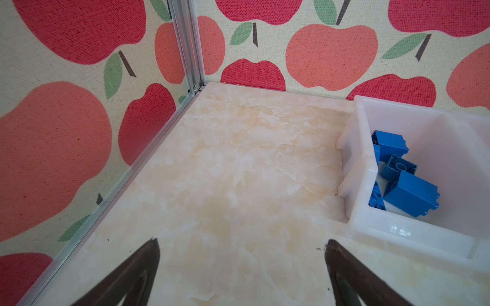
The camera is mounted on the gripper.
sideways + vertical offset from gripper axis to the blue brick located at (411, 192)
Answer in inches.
right: 8.1 inches, down: 1.9 inches

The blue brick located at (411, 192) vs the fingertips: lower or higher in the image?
higher

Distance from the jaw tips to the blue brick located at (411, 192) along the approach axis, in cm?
~10.1 centimeters

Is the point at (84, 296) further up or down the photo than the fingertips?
down

